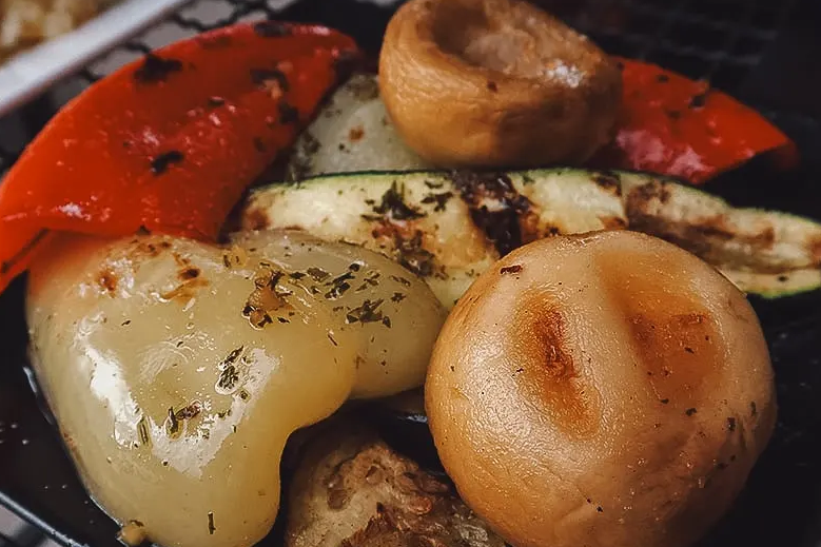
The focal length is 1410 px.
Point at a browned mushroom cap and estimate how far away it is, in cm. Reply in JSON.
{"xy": [602, 398], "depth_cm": 20.7}
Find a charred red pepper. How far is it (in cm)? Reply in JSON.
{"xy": [158, 143], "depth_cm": 28.2}
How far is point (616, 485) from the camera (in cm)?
20.7
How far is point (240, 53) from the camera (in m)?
0.306
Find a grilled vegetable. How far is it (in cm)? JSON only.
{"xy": [540, 209], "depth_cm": 26.3}
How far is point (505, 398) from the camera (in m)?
0.211
